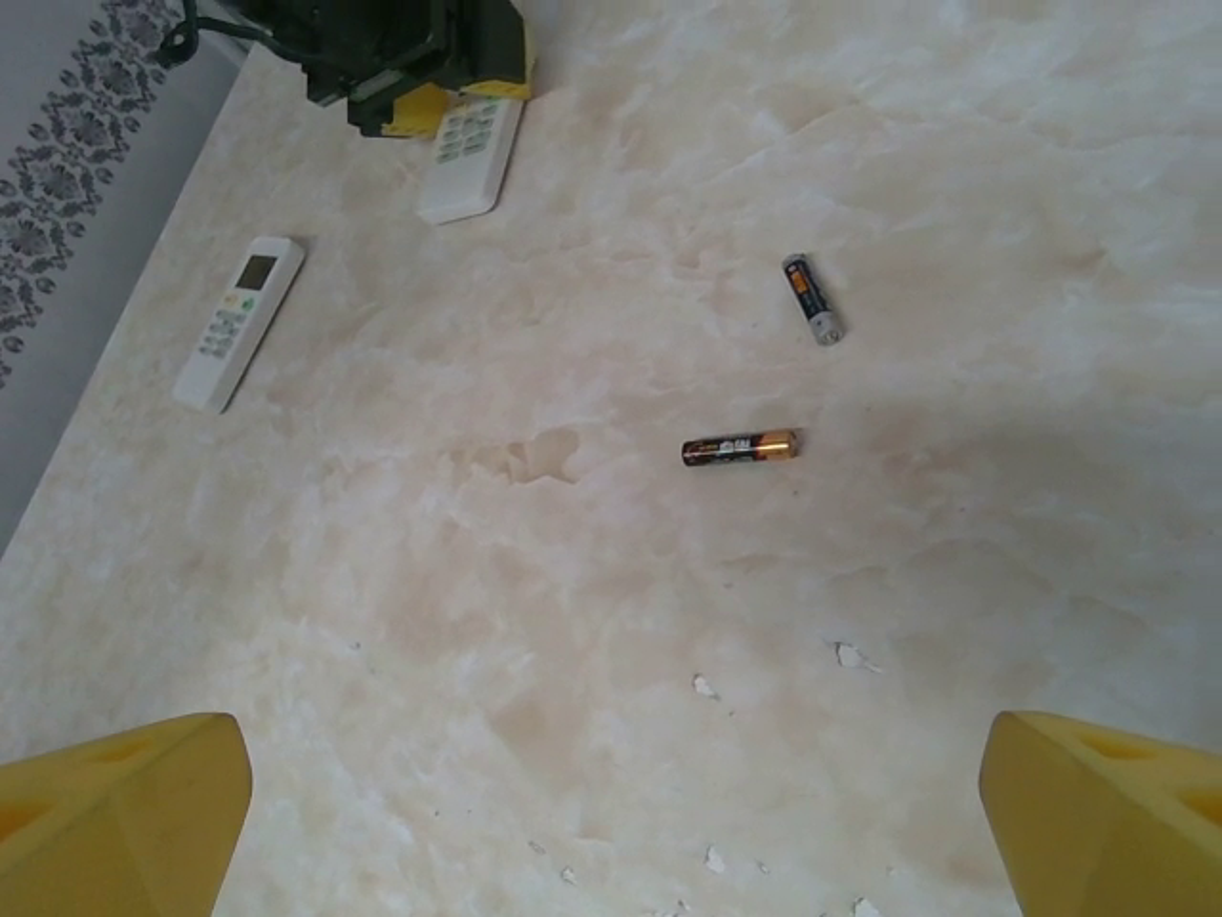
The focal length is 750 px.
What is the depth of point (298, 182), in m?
0.570
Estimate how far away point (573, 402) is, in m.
0.342
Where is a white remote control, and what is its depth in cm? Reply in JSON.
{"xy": [226, 344], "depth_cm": 49.9}
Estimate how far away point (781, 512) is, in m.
0.271
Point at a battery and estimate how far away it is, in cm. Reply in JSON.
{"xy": [778, 444], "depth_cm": 27.1}
